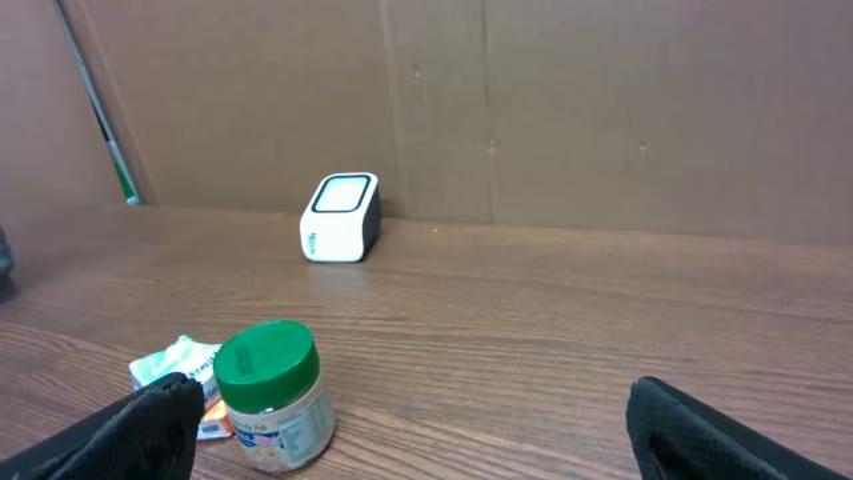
If I wanted my jaws lined up with the jar at pixel column 268, row 374, how far would I slide sideways?
A: left 10 cm
B: right 10 cm
A

Distance from the jaw tips to the jar at pixel column 268, row 374 along the approach axis?
A: 9 cm
B: 13 cm
B

